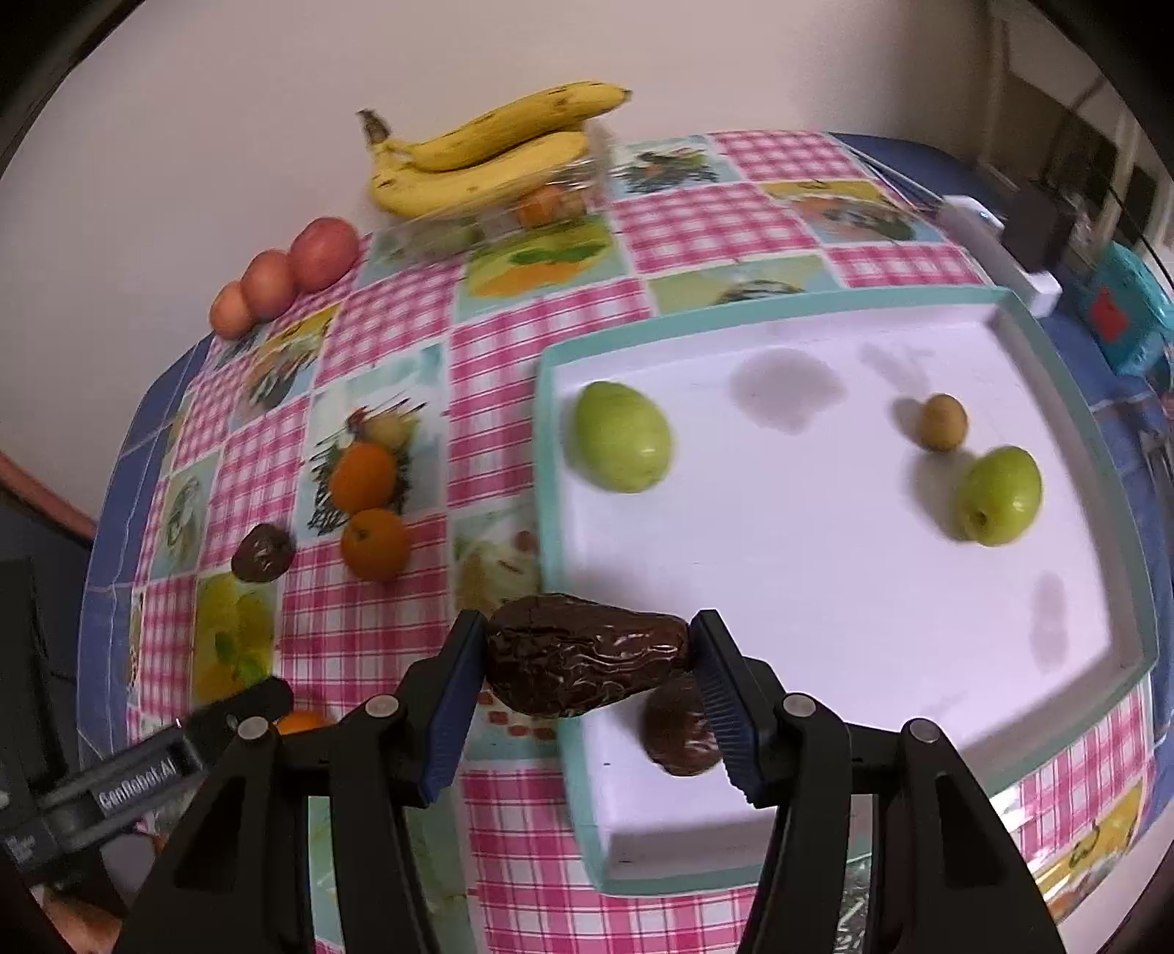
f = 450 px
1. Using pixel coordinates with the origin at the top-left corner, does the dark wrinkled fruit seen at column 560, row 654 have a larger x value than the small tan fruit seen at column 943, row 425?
no
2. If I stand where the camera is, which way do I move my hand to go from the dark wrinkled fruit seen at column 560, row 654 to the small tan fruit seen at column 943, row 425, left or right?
right
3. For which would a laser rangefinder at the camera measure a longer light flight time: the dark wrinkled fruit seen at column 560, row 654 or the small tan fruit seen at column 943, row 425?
the small tan fruit
